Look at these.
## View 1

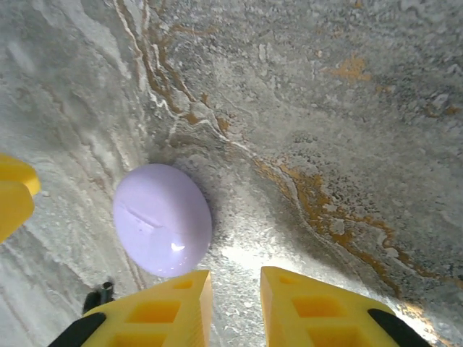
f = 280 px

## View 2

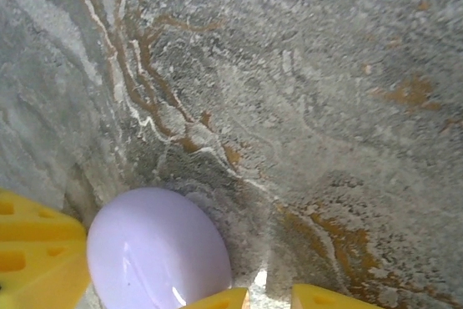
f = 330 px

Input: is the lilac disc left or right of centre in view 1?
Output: Left.
